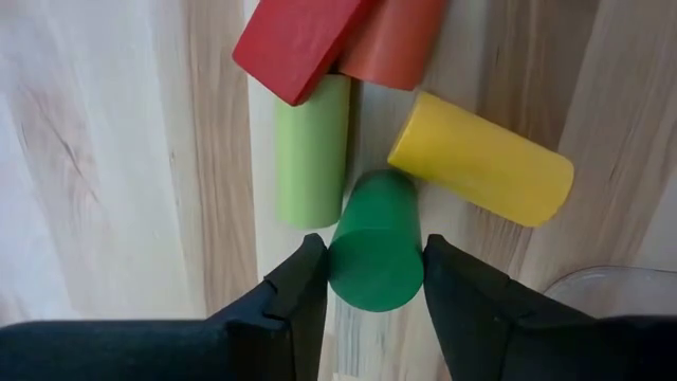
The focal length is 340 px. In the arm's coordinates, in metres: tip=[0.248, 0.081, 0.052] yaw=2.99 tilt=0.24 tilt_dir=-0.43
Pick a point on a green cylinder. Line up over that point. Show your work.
Green cylinder: pixel (377, 254)
Going straight down, the gripper lands at: (373, 253)
Error right in the picture ≈ 0.002 m
Error up in the picture ≈ 0.004 m
Picture right, in the arm's axes = (cos(yaw), sin(yaw)) = (cos(2.99), sin(2.99)) = (-0.989, 0.151)
Picture up, in the arm's axes = (-sin(yaw), cos(yaw)) = (-0.151, -0.989)
Move = error right × picture right + error up × picture up = 0.002 × (-0.989, 0.151) + 0.004 × (-0.151, -0.989) = (-0.003, -0.004) m
Target = tip + move = (0.248, 0.081) + (-0.003, -0.004) = (0.245, 0.077) m
Distance to move = √((-0.003)² + (-0.004)²) = 0.005 m
Lined up to begin with (within 0.02 m)? 0.005 < 0.02, so yes
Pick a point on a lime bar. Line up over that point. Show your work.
Lime bar: pixel (310, 148)
Going straight down, the gripper lands at: (373, 253)
Error right in the picture ≈ -0.026 m
Error up in the picture ≈ 0.029 m
Picture right, in the arm's axes = (cos(yaw), sin(yaw)) = (cos(2.99), sin(2.99)) = (-0.989, 0.151)
Picture up, in the arm's axes = (-sin(yaw), cos(yaw)) = (-0.151, -0.989)
Move = error right × picture right + error up × picture up = -0.026 × (-0.989, 0.151) + 0.029 × (-0.151, -0.989) = (0.021, -0.033) m
Target = tip + move = (0.248, 0.081) + (0.021, -0.033) = (0.269, 0.048) m
Distance to move = √(0.021² + (-0.033)²) = 0.039 m
Lined up to begin with (within 0.02 m)? 0.039 ≥ 0.02, so no
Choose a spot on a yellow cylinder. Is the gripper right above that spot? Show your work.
Yellow cylinder: pixel (481, 159)
Going straight down, the gripper lands at: (373, 253)
Error right in the picture ≈ 0.033 m
Error up in the picture ≈ 0.027 m
Picture right, in the arm's axes = (cos(yaw), sin(yaw)) = (cos(2.99), sin(2.99)) = (-0.989, 0.151)
Picture up, in the arm's axes = (-sin(yaw), cos(yaw)) = (-0.151, -0.989)
Move = error right × picture right + error up × picture up = 0.033 × (-0.989, 0.151) + 0.027 × (-0.151, -0.989) = (-0.037, -0.022) m
Target = tip + move = (0.248, 0.081) + (-0.037, -0.022) = (0.211, 0.059) m
Distance to move = √((-0.037)² + (-0.022)²) = 0.043 m
Lined up (within 0.02 m)? 0.043 ≥ 0.02, so no
